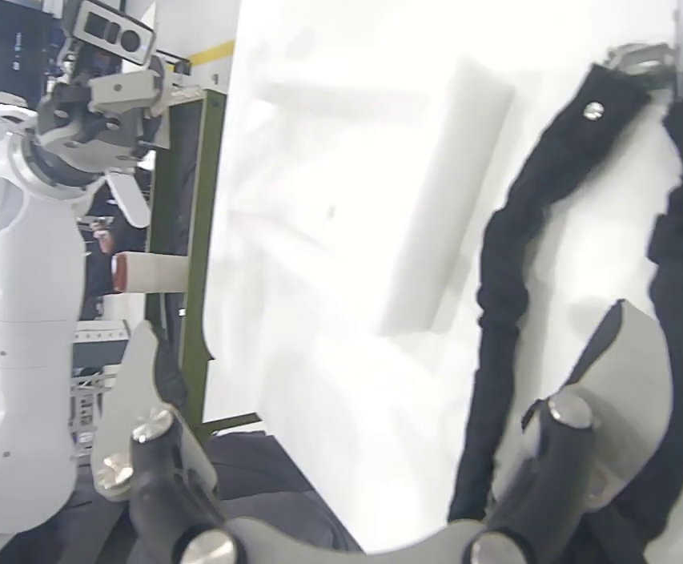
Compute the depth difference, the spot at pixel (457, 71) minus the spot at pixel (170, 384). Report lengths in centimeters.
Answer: 9.0 cm
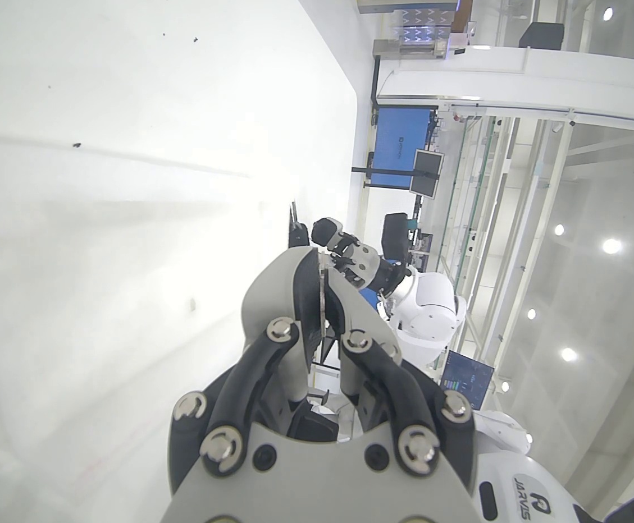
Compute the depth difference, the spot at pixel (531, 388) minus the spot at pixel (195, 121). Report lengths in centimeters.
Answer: 425.0 cm
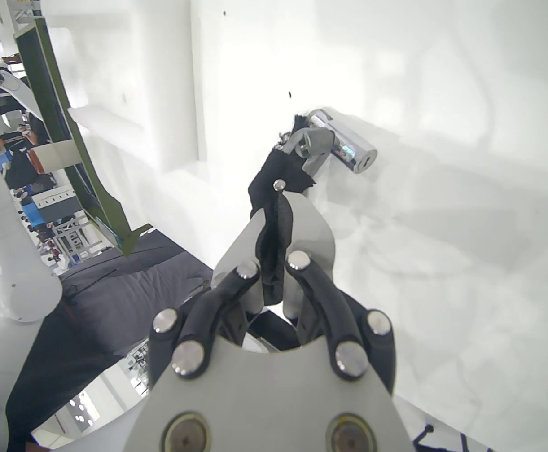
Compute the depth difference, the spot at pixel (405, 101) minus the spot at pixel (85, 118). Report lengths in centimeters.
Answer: -16.0 cm
